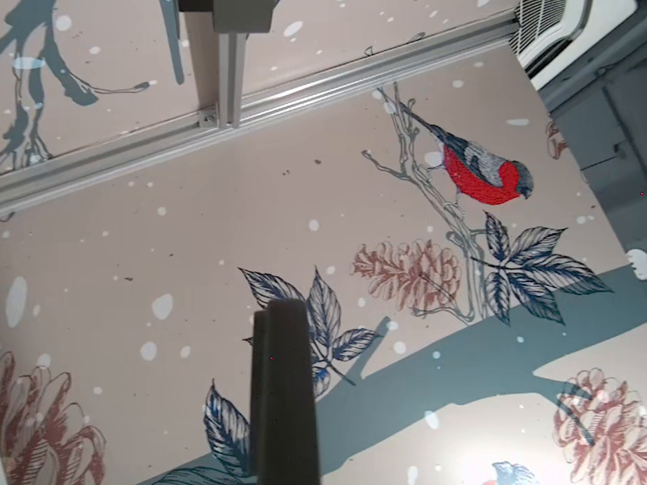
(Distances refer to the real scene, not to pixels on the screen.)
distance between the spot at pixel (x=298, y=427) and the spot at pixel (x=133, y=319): 62.7 centimetres
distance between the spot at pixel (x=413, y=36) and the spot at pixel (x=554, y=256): 39.9 centimetres
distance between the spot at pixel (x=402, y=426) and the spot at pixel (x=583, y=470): 27.7 centimetres
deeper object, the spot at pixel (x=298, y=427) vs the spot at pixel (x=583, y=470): the spot at pixel (x=583, y=470)
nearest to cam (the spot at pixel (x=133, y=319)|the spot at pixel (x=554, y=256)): the spot at pixel (x=133, y=319)
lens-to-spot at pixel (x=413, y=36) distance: 78.7 centimetres
